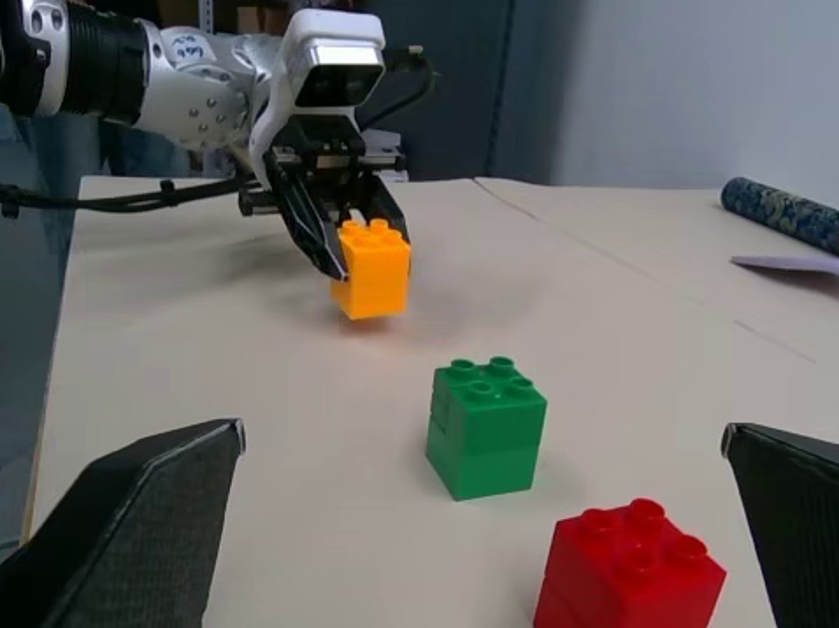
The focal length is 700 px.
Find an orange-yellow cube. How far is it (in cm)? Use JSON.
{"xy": [378, 255], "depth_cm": 34.1}
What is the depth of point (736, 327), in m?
0.436
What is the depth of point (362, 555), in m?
0.216
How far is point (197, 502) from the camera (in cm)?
8.4
